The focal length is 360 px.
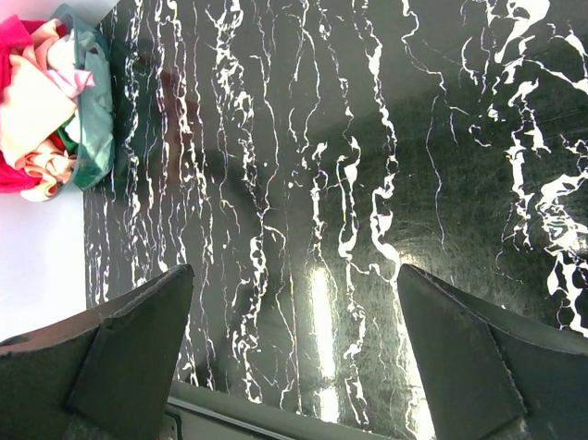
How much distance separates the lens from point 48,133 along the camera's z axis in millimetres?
627

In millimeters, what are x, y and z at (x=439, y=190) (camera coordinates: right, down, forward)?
(124, -25, 307)

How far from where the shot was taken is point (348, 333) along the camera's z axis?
1.183 ft

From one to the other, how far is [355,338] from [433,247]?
121mm

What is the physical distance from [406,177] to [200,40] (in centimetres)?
39.1

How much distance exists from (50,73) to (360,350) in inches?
25.72

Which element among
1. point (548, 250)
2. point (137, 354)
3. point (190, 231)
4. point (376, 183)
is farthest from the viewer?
point (190, 231)

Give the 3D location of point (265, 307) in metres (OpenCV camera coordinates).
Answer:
(-0.034, 0.105, 0.436)

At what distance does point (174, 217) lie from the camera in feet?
1.86

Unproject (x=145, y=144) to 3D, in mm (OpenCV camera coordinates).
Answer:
(-257, -131, 630)

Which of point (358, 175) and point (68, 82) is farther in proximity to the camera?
point (68, 82)

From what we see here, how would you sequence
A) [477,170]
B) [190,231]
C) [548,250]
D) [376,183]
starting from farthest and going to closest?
[190,231]
[376,183]
[477,170]
[548,250]

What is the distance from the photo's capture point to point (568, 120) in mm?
251

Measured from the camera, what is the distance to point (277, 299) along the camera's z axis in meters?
0.42

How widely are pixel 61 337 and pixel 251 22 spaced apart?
479 mm

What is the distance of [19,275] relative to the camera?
0.73 m

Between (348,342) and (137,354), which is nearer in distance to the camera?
(137,354)

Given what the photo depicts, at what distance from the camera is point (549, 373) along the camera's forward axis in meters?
0.06

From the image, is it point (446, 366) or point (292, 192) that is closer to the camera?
point (446, 366)

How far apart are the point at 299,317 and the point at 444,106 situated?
0.842 ft

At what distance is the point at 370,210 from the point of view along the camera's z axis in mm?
349

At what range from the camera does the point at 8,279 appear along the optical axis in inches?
28.29

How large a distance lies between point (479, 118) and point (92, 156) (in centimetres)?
64.4
